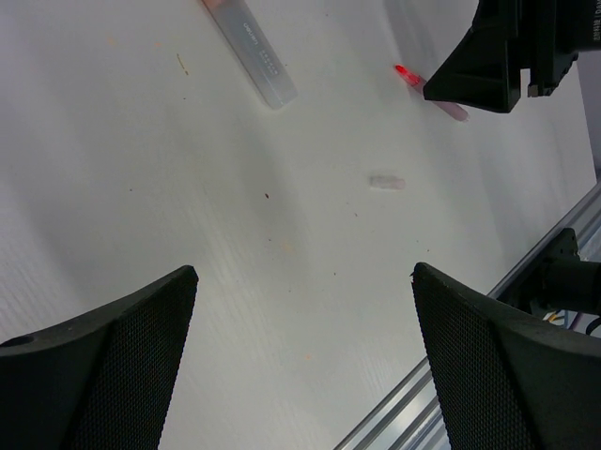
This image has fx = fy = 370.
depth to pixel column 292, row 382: 10.6 inches
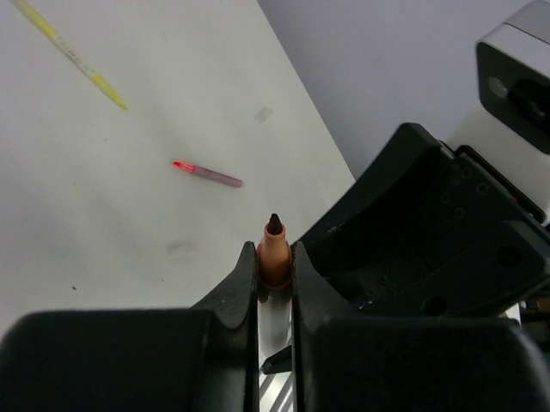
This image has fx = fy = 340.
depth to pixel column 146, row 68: 16.2 inches
